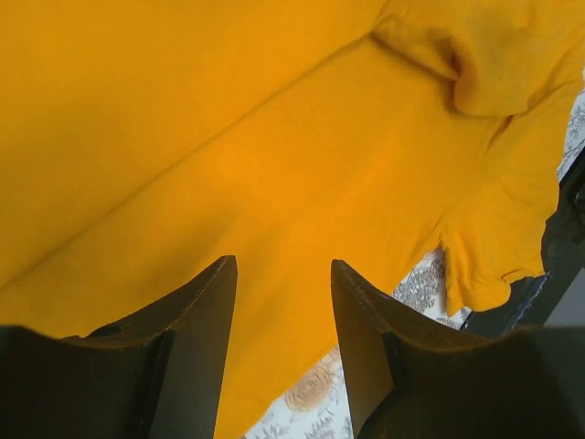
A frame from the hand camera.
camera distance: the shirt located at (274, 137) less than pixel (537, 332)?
no
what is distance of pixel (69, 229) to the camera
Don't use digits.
seventeen centimetres
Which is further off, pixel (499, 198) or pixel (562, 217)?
pixel (562, 217)
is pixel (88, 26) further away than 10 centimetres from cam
yes
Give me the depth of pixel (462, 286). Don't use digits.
thirty centimetres
